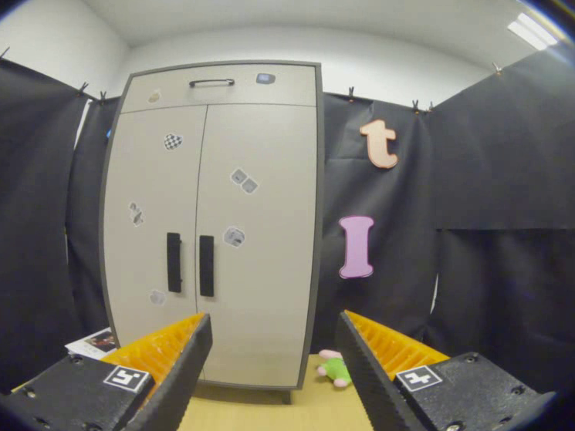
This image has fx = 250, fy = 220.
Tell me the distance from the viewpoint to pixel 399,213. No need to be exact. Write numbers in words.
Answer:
one hundred sixteen centimetres
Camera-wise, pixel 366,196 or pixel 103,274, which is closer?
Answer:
pixel 103,274
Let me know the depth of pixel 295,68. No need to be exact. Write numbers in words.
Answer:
fifty-four centimetres
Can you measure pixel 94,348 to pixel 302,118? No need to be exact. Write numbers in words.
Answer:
one hundred one centimetres
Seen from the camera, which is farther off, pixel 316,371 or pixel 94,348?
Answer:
pixel 316,371
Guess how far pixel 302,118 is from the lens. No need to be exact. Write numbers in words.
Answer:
fifty-three centimetres
